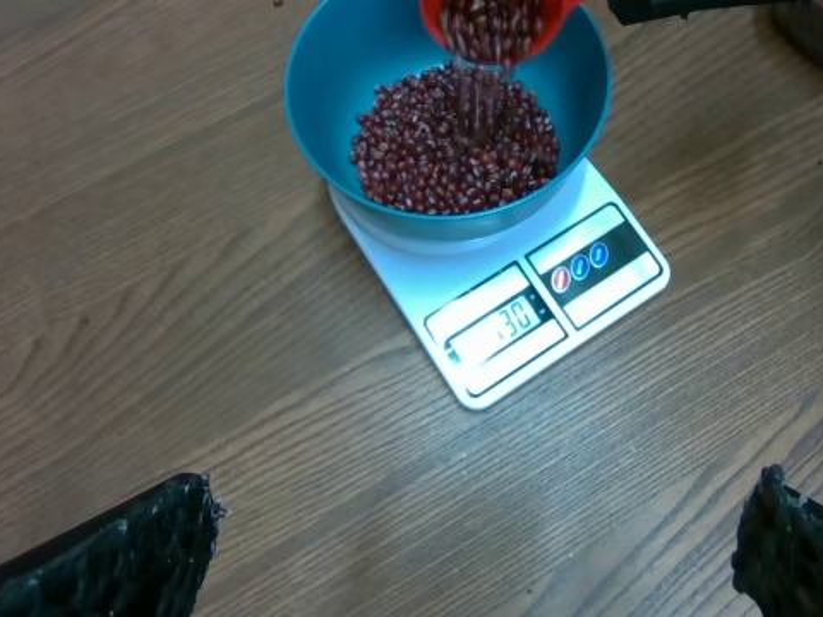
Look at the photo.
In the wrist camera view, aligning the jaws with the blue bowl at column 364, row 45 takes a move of 2.8 inches left and 2.7 inches up.
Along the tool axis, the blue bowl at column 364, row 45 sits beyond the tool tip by 11.3 inches.
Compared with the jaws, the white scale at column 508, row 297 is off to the right.
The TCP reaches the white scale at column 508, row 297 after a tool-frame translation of 0.5 inches right, 2.7 inches down and 9.1 inches forward.
